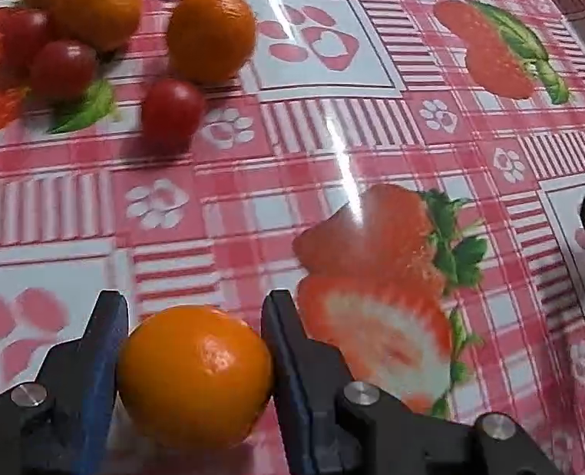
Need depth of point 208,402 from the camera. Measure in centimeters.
approximately 8.8 centimeters
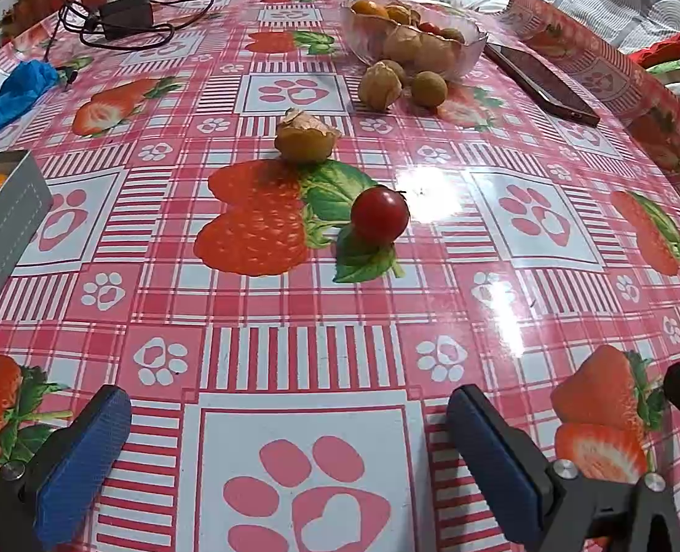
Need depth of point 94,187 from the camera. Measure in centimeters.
approximately 16.3 centimeters
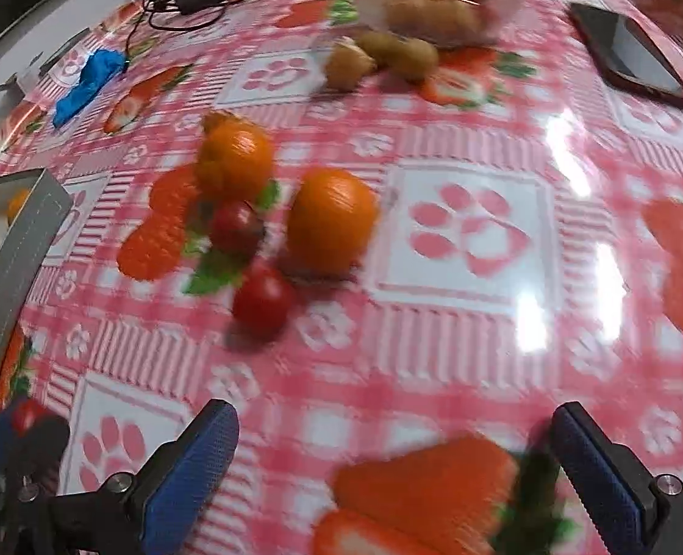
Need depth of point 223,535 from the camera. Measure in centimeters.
approximately 10.0 centimeters
